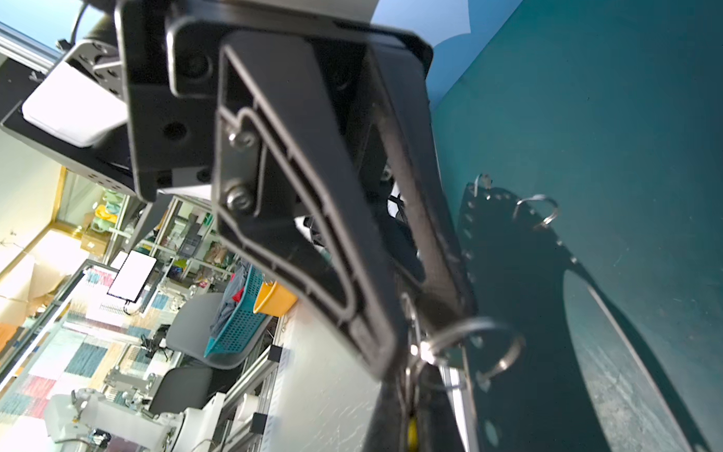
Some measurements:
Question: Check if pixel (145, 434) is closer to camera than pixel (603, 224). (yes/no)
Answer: No.

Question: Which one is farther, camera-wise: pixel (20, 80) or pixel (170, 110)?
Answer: pixel (20, 80)

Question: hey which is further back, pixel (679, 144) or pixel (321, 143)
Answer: pixel (679, 144)

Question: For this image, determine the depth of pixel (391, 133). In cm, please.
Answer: 9.5

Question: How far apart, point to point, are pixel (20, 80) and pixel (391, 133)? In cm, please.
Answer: 92.6

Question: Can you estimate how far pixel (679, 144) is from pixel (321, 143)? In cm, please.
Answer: 27.3

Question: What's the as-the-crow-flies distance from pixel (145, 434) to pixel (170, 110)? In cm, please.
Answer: 103.8

